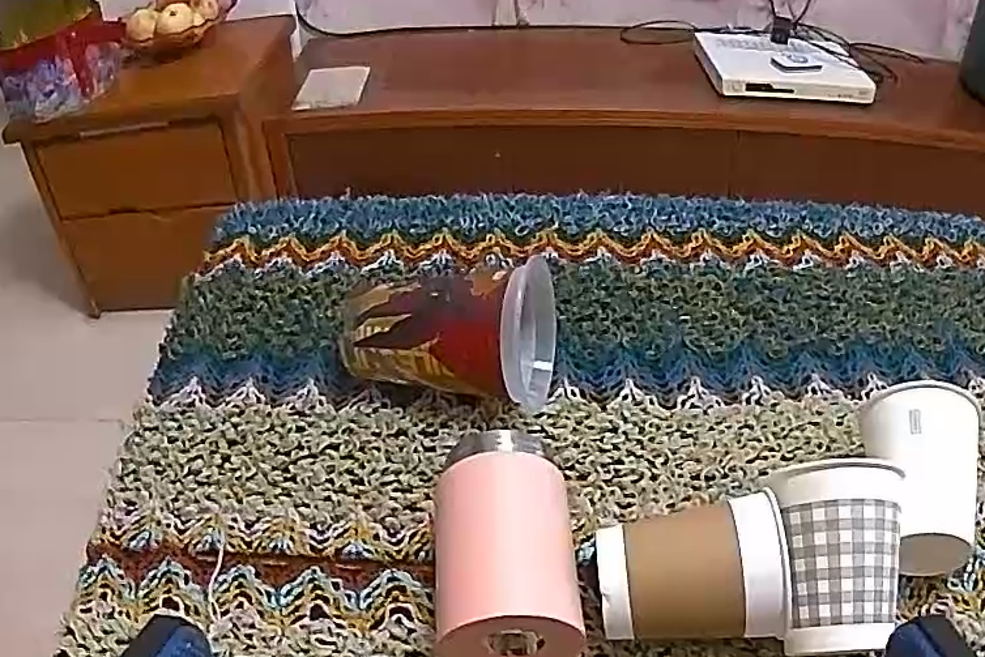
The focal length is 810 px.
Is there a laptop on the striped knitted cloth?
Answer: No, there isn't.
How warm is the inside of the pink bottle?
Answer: The photo can't show the temperature inside the bottle, so I can't tell.
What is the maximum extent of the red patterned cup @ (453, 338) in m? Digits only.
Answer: 0.134
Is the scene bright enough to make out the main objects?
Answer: Yes, the room is lit well enough to see the main objects clearly.
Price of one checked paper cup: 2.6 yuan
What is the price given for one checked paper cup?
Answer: The price given is 2.6 yuan.
